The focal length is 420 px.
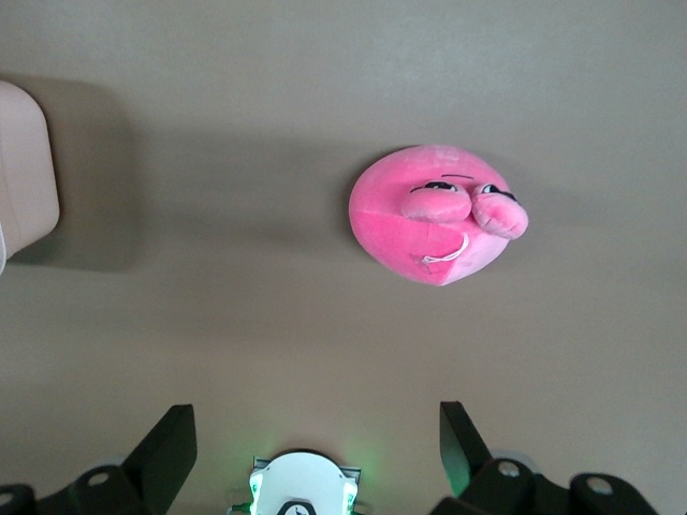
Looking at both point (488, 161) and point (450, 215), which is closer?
point (450, 215)

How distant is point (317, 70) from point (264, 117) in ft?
0.276

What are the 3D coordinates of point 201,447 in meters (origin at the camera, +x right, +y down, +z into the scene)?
(-0.250, 0.326, 0.713)

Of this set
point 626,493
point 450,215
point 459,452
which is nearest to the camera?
point 626,493

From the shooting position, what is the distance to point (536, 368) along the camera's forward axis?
627 mm

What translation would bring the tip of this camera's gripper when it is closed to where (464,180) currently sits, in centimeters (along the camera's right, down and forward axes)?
(12.7, -13.7, 24.5)

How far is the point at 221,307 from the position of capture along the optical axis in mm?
607

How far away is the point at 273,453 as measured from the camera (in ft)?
2.334

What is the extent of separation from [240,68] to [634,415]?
0.770 meters

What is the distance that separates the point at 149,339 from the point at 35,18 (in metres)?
0.433

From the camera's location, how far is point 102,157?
531 millimetres

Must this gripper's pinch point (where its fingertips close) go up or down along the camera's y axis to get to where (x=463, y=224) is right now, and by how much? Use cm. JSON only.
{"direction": "up", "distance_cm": 9.2}

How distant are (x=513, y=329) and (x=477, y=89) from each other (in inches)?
13.28

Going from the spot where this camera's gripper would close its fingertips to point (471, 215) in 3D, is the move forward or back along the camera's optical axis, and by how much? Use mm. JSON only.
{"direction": "forward", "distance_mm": 228}

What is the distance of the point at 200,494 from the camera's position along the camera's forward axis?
757mm

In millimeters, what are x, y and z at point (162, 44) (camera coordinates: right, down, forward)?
(-213, -250, 479)

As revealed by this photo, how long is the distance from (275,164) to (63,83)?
10.65 inches

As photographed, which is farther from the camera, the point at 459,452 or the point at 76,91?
the point at 76,91

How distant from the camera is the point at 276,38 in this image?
0.472 m

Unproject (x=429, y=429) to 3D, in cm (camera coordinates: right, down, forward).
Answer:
(13.8, 28.0, 68.0)

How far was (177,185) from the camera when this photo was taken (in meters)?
0.541

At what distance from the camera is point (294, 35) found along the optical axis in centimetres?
47.1

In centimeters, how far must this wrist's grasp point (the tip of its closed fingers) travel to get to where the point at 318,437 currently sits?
58.3

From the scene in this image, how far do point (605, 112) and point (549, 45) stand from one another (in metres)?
0.106

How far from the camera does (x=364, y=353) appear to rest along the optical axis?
62.8cm

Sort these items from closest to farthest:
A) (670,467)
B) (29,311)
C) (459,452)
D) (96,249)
(459,452)
(96,249)
(29,311)
(670,467)
